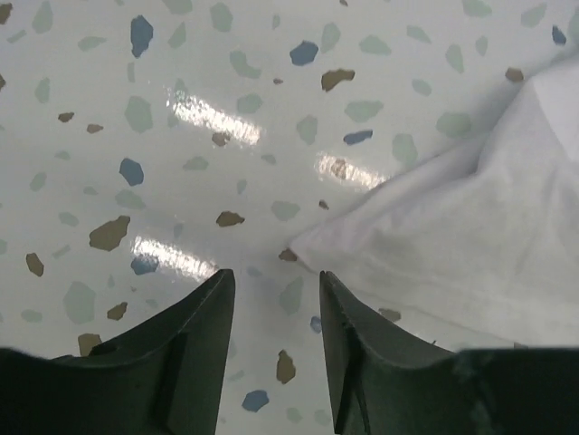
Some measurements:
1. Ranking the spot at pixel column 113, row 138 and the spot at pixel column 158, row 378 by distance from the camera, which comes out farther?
spot at pixel column 113, row 138
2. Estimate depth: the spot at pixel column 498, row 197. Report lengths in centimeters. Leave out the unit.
19.7
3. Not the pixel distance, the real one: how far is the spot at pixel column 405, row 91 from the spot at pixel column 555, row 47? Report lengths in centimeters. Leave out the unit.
8.7
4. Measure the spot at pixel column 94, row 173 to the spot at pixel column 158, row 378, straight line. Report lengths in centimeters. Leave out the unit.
16.4
